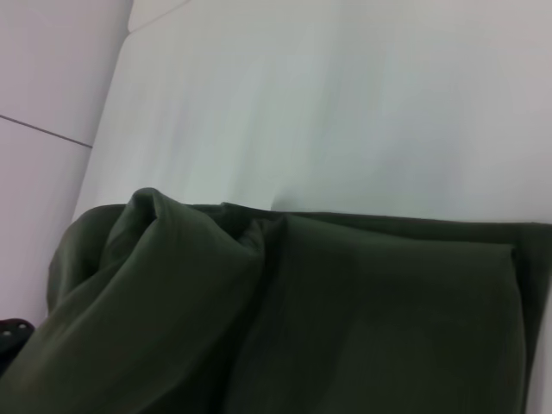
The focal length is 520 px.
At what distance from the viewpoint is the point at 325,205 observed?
0.391m

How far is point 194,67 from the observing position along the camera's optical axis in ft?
2.147

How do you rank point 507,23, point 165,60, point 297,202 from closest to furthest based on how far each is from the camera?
point 507,23 < point 297,202 < point 165,60

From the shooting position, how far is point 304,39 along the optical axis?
471 mm

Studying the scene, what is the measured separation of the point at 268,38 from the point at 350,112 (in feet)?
0.548

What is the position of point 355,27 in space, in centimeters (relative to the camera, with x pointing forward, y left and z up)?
(41.8, -6.0, 14.5)

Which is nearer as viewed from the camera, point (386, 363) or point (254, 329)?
point (386, 363)

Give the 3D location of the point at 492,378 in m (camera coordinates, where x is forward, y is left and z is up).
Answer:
(0.253, -0.101, -0.081)

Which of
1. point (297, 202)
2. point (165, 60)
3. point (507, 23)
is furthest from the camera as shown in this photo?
point (165, 60)

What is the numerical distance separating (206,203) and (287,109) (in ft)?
0.455

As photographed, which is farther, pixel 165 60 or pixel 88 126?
pixel 88 126

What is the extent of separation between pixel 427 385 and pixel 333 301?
7.7cm

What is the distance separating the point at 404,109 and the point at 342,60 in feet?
0.292

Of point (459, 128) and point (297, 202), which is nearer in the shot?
point (459, 128)

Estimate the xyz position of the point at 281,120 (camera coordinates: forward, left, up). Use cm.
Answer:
(46.7, -0.1, 8.0)

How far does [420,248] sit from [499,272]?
46 millimetres

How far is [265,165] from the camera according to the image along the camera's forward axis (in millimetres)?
468

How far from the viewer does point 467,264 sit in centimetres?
28.4

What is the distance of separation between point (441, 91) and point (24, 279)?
78.2 centimetres

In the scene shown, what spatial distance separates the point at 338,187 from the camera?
15.16 inches

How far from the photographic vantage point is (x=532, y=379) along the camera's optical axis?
0.824 feet

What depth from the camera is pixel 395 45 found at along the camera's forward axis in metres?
0.378

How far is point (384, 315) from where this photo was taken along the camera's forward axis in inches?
11.76
